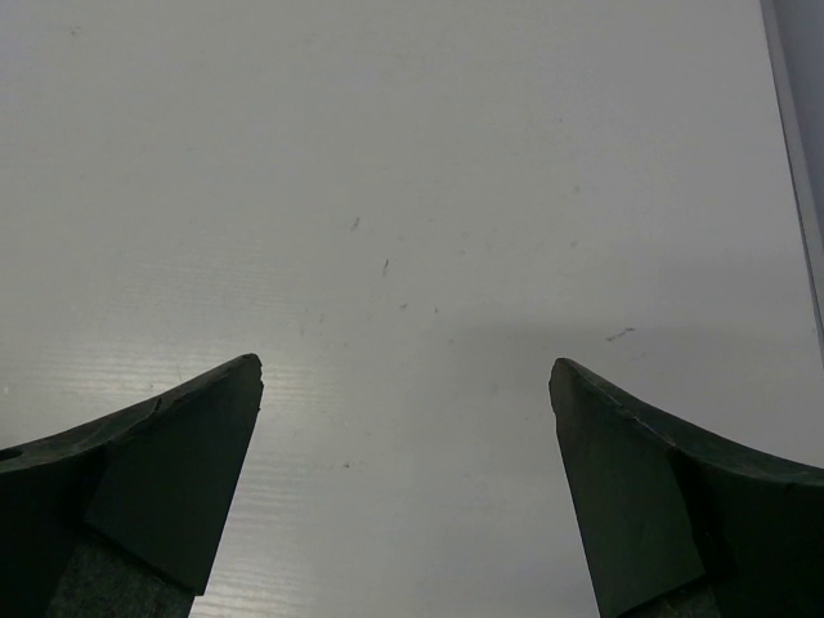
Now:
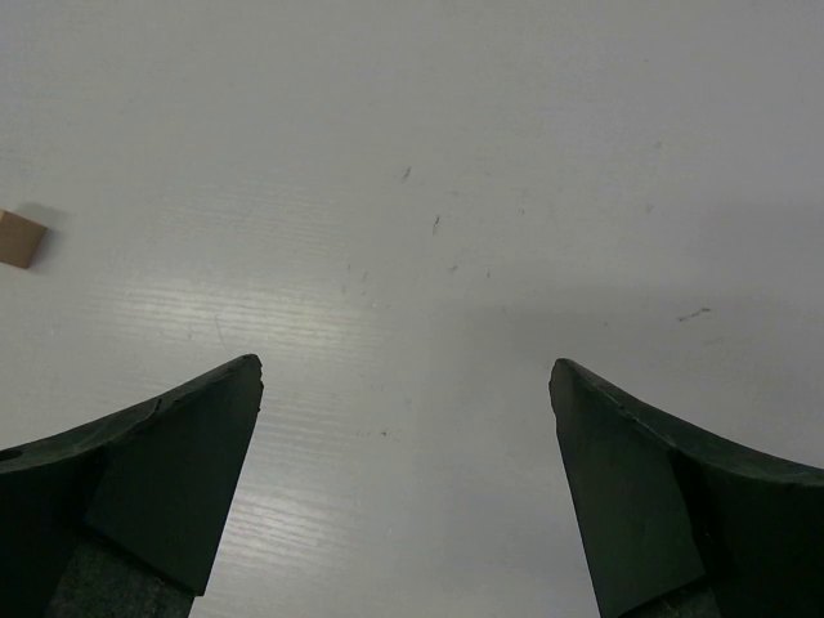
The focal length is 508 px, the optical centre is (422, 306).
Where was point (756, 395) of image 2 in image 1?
[680, 402]
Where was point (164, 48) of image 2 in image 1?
[122, 118]
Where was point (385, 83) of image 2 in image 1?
[333, 144]
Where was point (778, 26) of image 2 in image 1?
[663, 90]
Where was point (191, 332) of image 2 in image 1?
[152, 382]
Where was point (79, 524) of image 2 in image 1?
on the gripper
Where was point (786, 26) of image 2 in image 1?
[669, 90]
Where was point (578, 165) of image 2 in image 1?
[509, 209]
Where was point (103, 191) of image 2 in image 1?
[62, 251]
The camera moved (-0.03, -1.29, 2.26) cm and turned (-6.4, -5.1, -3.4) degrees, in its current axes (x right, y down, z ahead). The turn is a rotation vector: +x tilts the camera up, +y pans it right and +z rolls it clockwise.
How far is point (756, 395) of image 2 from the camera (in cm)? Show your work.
Match in image 1: (680, 402)
Lens distortion: small
Without the rotation = (680, 402) rotated by (6.4, 5.1, 3.4) degrees = (730, 364)
Parallax in y = 364 - 395 = -31 px
Pixels from centre = 364 - 306 = 58 px
Depth = (focal length * move down - pixels from centre * move ahead) / parallax = (508 * (-1.29) - 58 * 2.26) / (-31) = (-655.32 - 131.08) / (-31) = -786.4 / (-31) = 25.4 cm
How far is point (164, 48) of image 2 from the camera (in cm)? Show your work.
Match in image 1: (122, 118)
Lens distortion: small
Without the rotation = (122, 118) rotated by (6.4, 5.1, 3.4) degrees = (180, 45)
Parallax in x = 180 - 164 = 16 px
Pixels from centre = 180 - 422 = -242 px
Depth = (focal length * move right - pixels from centre * move ahead) / parallax = (508 * (-0.03) - (-242) * 2.26) / 16 = (-15.24 - (-546.92)) / 16 = 531.68 / 16 = 33.2 cm
